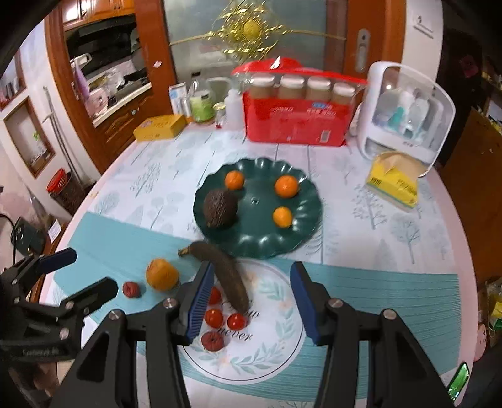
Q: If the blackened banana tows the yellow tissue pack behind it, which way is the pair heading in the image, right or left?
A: left
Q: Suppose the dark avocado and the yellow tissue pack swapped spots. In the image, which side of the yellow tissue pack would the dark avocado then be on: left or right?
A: right
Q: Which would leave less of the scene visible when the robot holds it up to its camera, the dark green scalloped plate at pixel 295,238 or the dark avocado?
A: the dark green scalloped plate
